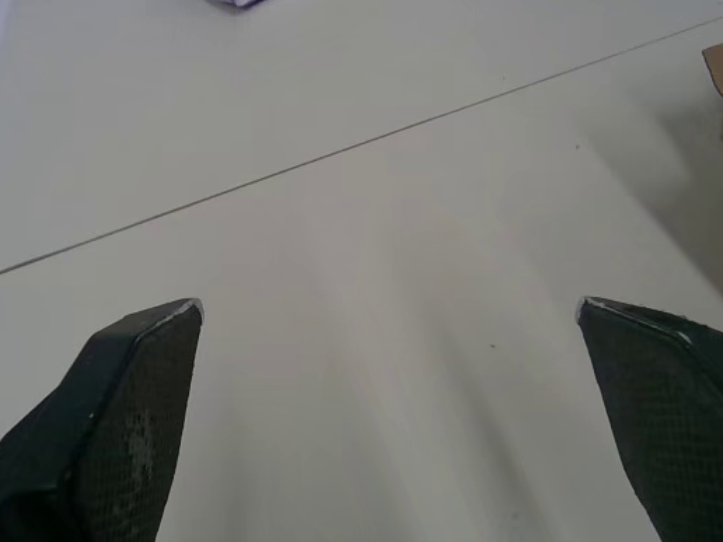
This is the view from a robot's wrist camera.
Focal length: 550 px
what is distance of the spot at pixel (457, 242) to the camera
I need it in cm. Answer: 22.1 cm
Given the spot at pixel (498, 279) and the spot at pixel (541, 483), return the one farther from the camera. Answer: The spot at pixel (498, 279)
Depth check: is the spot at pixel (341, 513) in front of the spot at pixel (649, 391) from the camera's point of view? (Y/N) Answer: N
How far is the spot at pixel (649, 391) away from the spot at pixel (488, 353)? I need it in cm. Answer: 10.9 cm
